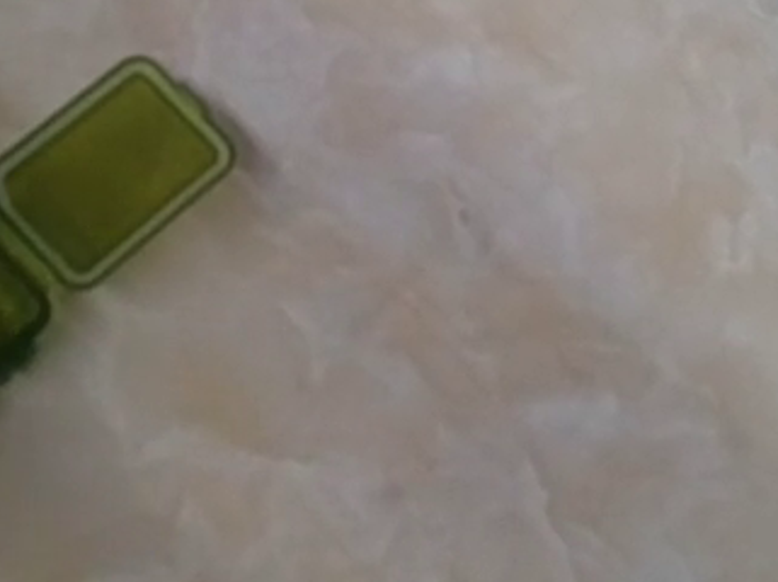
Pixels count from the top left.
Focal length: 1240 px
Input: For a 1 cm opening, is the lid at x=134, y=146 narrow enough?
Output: No
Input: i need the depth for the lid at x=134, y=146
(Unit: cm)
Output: 22.3 cm
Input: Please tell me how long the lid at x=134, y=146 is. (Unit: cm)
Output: 4.2 cm
